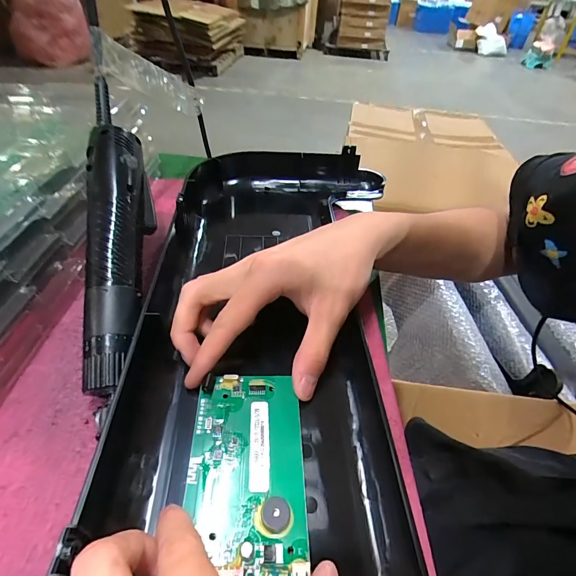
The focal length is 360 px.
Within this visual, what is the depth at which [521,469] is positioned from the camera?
33.5 centimetres

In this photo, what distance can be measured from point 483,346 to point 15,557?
701 millimetres

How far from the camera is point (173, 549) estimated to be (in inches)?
5.29

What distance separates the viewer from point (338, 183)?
421mm

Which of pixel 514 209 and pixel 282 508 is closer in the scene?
pixel 282 508

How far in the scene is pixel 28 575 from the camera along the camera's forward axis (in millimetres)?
159

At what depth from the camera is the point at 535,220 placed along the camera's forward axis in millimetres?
295

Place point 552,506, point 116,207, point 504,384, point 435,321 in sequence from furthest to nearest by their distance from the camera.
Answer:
point 435,321, point 504,384, point 552,506, point 116,207

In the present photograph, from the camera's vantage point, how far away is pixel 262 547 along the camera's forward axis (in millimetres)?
165

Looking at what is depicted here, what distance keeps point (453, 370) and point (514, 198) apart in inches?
16.99

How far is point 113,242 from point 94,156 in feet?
0.24

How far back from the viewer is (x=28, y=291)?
0.804 feet

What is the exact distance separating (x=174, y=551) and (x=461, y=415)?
50.7cm

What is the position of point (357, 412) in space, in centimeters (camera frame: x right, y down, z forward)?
(4.2, 7.6, 22.1)

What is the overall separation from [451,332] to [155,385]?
0.62 m

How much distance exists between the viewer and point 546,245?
11.95 inches

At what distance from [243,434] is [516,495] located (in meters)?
0.27

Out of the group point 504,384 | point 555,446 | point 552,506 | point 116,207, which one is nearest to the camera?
point 116,207

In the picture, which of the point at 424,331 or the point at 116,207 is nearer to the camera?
the point at 116,207

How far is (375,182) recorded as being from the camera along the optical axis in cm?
41.7

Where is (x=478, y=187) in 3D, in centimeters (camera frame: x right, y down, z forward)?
(64.9, -34.4, 123.2)

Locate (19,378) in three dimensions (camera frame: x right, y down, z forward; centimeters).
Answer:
(-17.1, 5.8, 23.0)

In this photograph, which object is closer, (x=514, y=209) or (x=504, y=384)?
(x=514, y=209)
